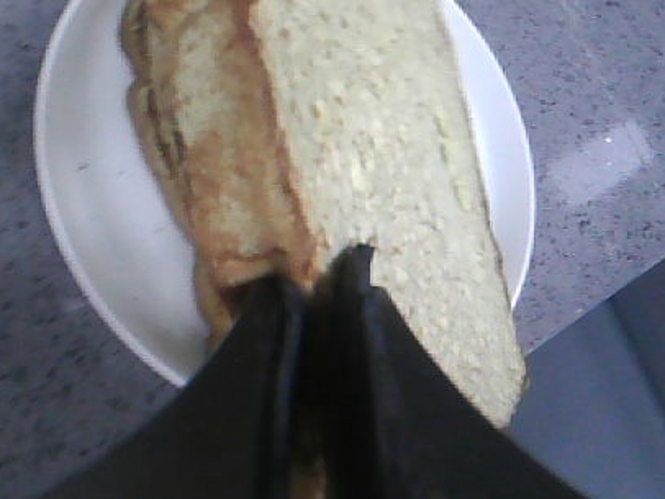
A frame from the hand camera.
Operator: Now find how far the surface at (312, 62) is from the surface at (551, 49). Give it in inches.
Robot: approx. 10.2 inches
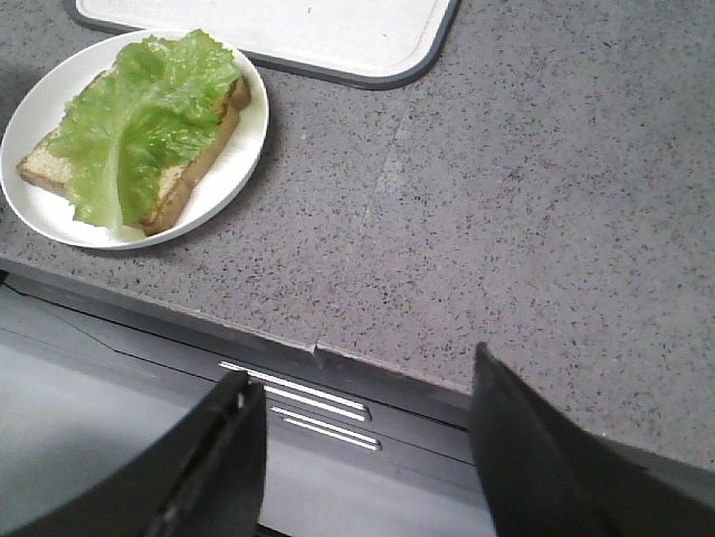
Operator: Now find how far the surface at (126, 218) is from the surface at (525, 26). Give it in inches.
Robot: approx. 12.3 inches
